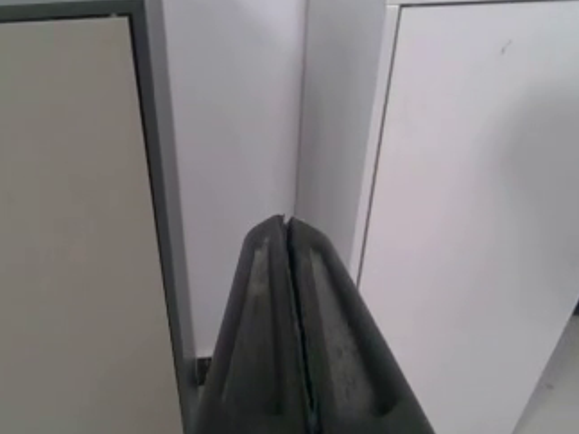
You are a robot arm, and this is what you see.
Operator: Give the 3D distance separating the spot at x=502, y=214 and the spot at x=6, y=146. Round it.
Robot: About 44 cm.
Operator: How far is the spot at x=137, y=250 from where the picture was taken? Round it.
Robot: About 52 cm.
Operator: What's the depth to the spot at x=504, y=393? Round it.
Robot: About 75 cm.
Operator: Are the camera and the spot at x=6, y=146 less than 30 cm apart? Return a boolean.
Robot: False
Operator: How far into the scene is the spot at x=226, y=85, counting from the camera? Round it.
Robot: About 75 cm.
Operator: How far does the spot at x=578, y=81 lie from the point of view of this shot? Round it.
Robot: About 50 cm.
